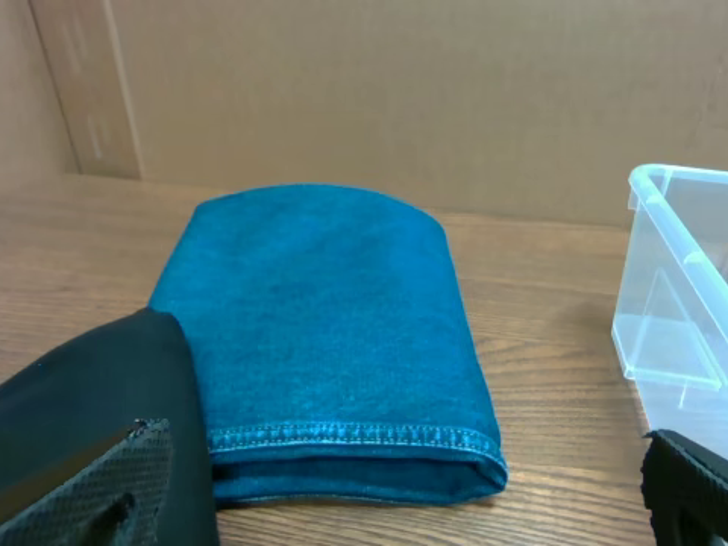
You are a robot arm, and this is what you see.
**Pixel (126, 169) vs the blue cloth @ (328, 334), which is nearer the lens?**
blue cloth @ (328, 334)

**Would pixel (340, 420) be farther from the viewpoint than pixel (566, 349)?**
no

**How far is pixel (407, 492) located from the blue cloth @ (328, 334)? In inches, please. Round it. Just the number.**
4

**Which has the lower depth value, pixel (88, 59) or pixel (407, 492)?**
pixel (407, 492)

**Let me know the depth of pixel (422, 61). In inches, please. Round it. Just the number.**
21

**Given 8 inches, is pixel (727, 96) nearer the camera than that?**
no

